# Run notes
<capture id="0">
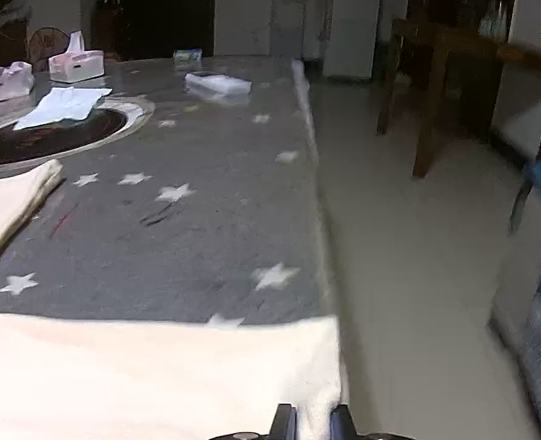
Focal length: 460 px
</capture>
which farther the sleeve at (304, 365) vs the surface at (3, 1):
the surface at (3, 1)
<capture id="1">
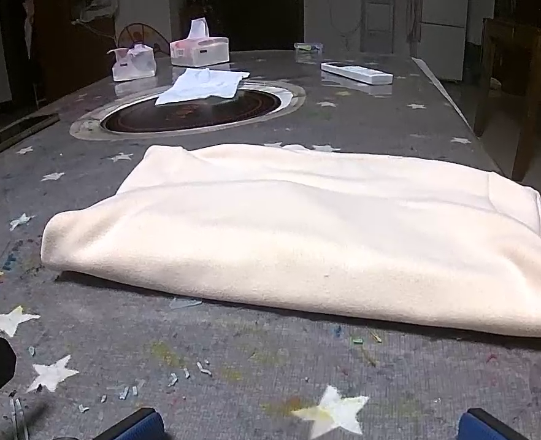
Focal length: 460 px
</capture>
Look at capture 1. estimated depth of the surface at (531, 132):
7 feet
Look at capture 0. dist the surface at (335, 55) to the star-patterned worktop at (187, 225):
15 feet
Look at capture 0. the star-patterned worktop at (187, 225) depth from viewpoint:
1 foot
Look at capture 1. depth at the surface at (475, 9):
14 feet
